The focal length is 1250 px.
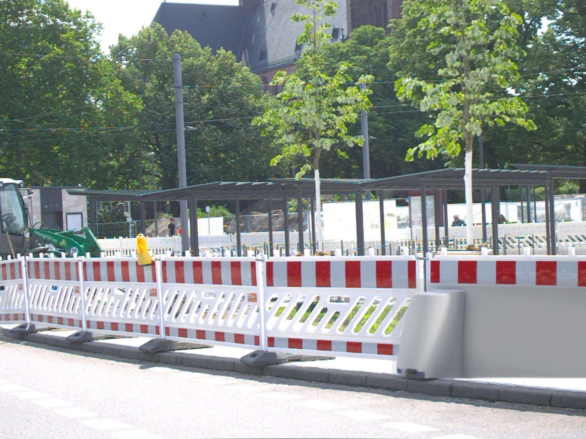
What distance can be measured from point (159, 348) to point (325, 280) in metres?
2.99

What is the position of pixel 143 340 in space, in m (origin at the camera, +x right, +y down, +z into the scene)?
(-1.86, 1.49, 15.58)

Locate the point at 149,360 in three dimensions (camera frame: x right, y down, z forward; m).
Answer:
(-1.64, 1.62, 14.42)

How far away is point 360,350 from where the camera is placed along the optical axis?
11.8 metres

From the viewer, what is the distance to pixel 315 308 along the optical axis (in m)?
21.7

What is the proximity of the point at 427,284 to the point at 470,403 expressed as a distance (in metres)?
1.32

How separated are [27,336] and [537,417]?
10713 mm

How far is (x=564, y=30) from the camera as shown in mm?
67067

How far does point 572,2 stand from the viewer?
68.2 metres

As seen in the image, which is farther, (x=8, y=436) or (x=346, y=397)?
(x=346, y=397)

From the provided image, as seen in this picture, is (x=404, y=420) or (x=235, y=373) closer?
(x=404, y=420)

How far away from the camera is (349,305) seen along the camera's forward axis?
22.7 m

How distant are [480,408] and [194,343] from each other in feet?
16.6

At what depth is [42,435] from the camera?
8.91 metres

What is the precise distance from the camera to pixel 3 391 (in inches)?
456

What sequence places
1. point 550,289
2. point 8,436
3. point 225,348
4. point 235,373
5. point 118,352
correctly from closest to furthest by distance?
point 8,436
point 550,289
point 235,373
point 225,348
point 118,352

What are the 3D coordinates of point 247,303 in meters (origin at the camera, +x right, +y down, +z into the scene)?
(-0.85, 1.57, 23.44)

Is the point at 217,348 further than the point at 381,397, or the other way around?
the point at 217,348

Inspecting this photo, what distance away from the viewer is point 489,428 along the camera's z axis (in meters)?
8.74

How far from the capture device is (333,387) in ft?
38.0

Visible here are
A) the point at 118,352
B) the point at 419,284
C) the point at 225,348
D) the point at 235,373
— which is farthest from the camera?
the point at 118,352

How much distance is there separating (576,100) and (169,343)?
58278 millimetres

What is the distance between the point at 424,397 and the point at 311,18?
44.4 ft
